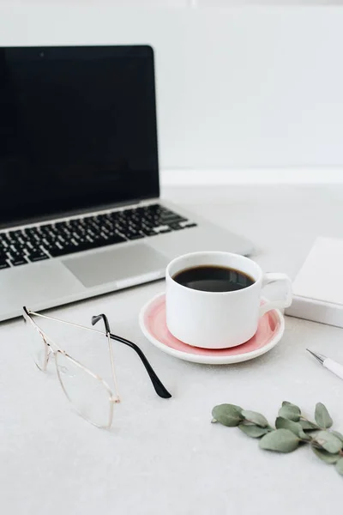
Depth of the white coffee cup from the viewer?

about 75.0cm

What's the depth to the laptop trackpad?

about 95.4cm

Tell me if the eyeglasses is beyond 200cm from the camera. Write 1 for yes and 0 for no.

0

